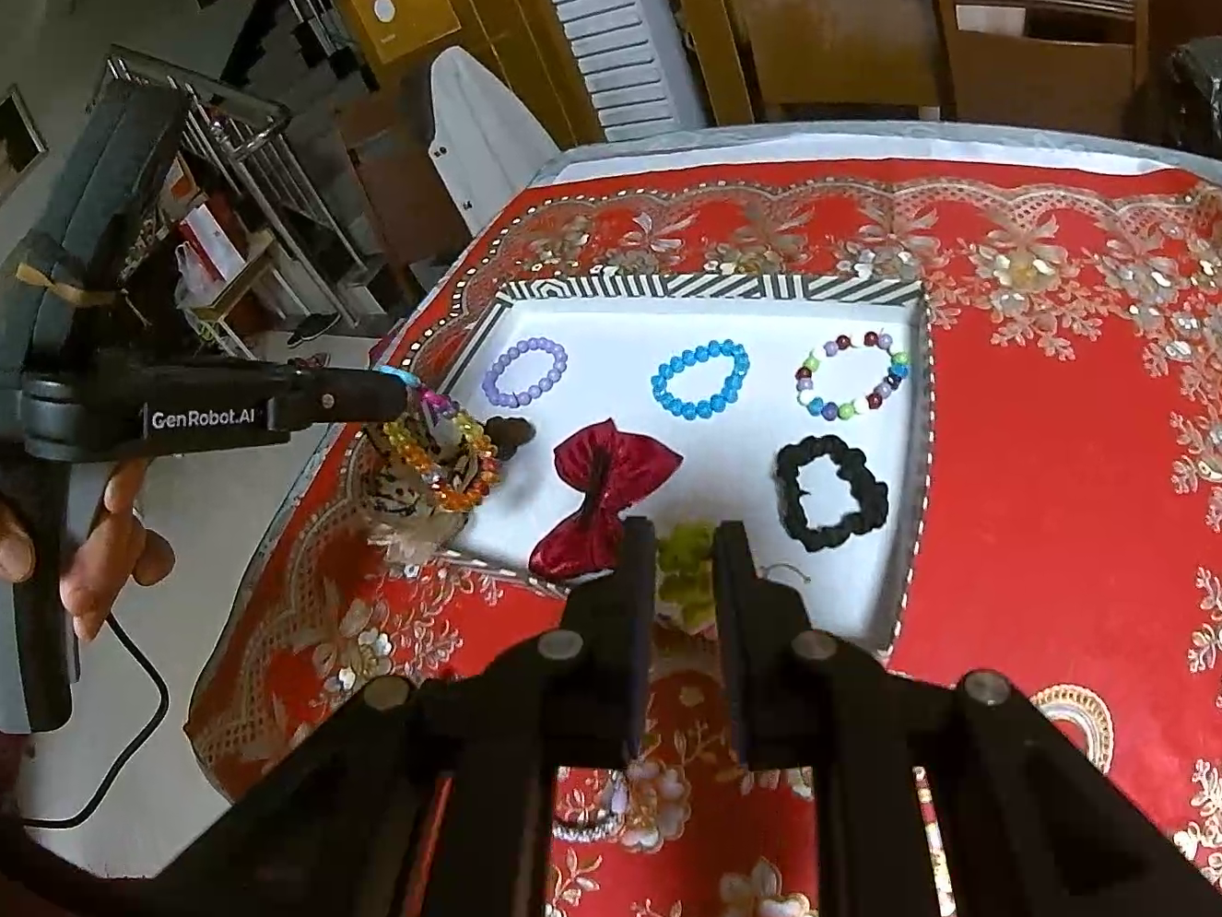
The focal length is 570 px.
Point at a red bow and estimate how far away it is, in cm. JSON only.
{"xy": [616, 469], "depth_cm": 32.0}
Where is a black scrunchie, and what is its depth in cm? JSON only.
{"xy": [872, 494], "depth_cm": 27.4}
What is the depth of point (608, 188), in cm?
59.6
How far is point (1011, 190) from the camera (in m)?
0.417
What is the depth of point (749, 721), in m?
0.069
